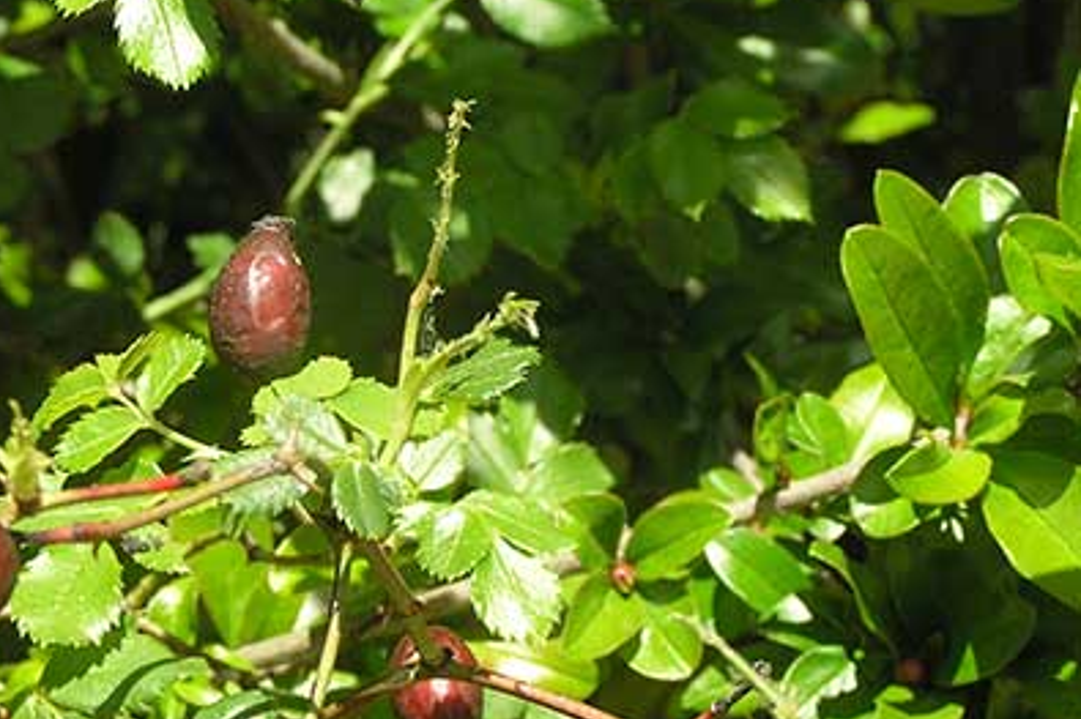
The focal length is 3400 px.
Q: Can you tell how far the bramble stem located at 165,504 is from the camera? No need to be exact. Answer in a sentence.
A: The bramble stem located at 165,504 lies at roughly 397 millimetres from the camera.
Q: Can you tell how far the dried brown fruit located at 261,302 is from the camera? No need to be exact. Answer in a sentence.
A: The dried brown fruit located at 261,302 lies at roughly 431 millimetres from the camera.
Q: Can you tell how far the spot at pixel 784,42 is from the camera? No need to be exact. Answer in a sentence.
A: The spot at pixel 784,42 lies at roughly 594 millimetres from the camera.
